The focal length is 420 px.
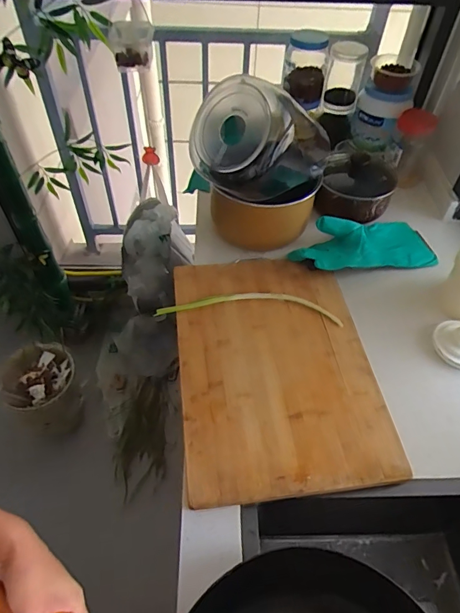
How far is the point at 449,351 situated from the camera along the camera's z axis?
0.71 m

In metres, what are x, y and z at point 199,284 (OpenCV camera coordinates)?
(-0.059, -0.042, 0.792)

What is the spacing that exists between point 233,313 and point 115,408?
774 millimetres

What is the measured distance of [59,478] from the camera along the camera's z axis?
1.35 m

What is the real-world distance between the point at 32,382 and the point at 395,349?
1011 mm

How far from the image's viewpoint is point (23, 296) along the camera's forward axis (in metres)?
1.38

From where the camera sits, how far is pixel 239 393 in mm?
652

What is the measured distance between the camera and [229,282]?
79.3 centimetres

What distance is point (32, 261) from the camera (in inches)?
53.93

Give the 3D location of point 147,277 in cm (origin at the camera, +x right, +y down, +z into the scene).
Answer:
(-23.9, -8.2, 119.8)

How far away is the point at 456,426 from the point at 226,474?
369mm

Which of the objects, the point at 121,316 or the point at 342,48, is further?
the point at 121,316

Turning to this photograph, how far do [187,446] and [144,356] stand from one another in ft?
2.86

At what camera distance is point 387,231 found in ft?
2.91

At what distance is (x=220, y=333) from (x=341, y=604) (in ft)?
1.34

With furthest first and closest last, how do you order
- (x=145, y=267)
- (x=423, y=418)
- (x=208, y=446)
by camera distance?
(x=145, y=267) > (x=423, y=418) > (x=208, y=446)

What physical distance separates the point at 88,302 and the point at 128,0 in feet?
3.19

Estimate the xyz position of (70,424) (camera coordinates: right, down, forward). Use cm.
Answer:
(-54.6, 40.4, 141.8)

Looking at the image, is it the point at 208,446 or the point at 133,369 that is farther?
the point at 133,369

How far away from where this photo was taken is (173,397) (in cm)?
146.3

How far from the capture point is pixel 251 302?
2.477 feet

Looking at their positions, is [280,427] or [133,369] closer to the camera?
[280,427]

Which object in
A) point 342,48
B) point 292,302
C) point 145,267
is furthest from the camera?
point 145,267
